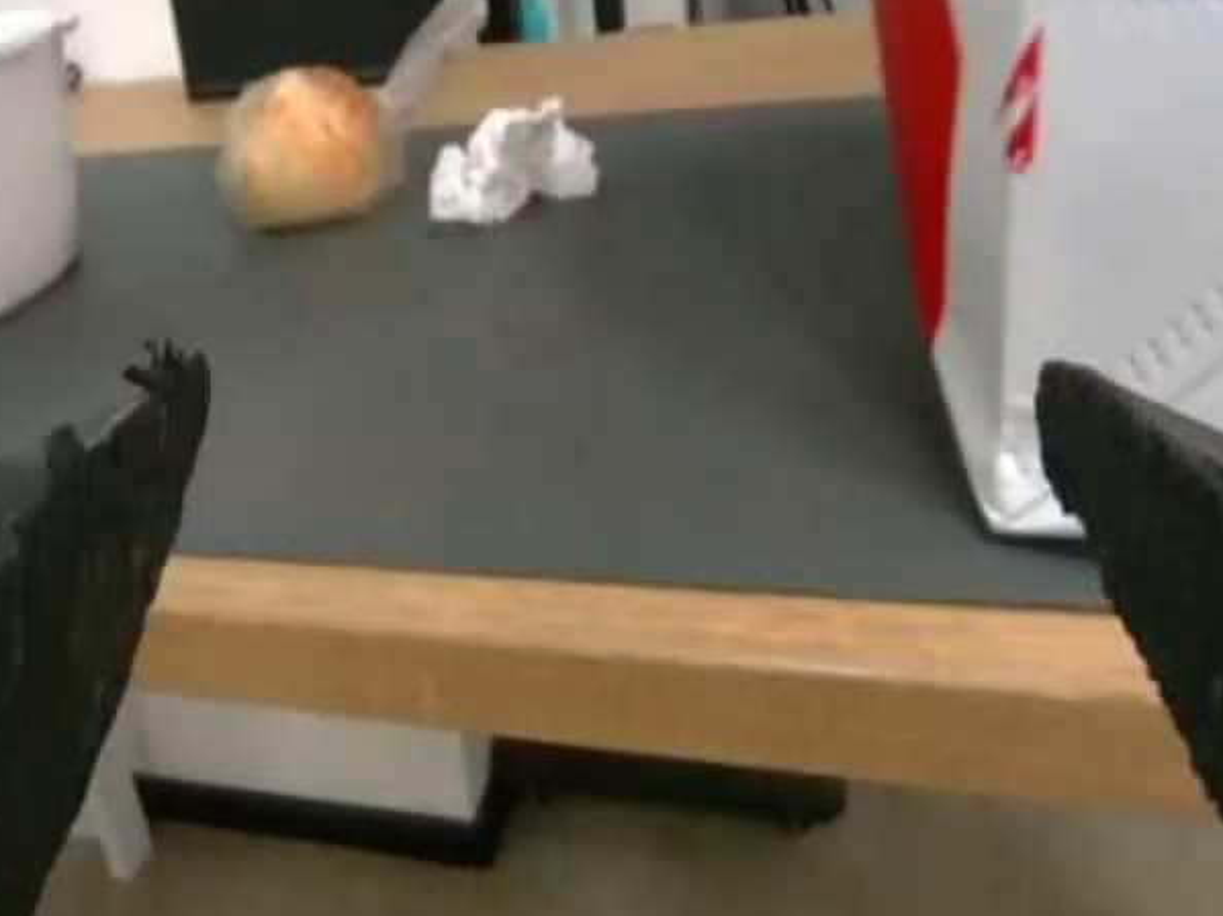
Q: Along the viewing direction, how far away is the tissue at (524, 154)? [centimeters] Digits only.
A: 48.9
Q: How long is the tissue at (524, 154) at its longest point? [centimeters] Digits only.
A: 8.2
